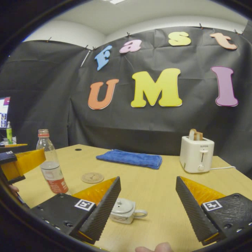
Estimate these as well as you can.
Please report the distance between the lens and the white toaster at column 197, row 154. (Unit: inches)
14.5 in
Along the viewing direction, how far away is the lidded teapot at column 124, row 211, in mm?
155 mm
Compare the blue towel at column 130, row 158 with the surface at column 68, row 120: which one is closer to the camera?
the blue towel at column 130, row 158
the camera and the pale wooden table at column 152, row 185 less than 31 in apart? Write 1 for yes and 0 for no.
1
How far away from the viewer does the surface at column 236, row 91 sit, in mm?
369 mm
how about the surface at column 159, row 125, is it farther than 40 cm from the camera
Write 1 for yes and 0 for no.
1
